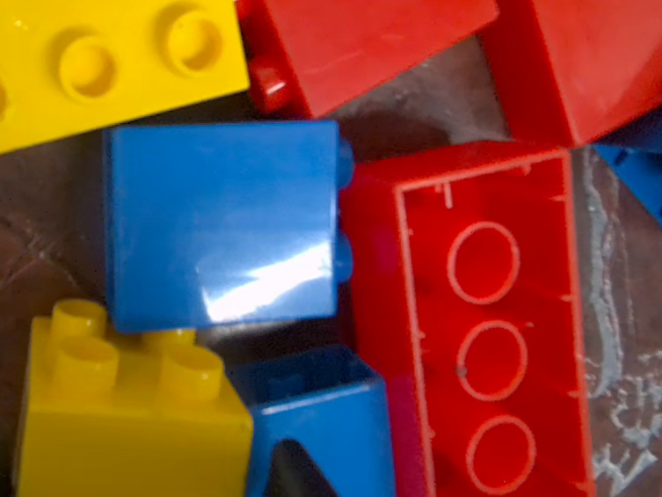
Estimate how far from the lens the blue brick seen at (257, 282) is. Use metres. around 0.10 metres
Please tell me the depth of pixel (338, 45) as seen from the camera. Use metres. around 0.10 metres
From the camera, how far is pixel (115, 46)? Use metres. around 0.08 metres
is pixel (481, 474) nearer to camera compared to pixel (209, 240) nope
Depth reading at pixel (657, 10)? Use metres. around 0.13 metres
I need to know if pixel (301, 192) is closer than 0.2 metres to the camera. yep
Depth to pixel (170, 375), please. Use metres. around 0.09 metres
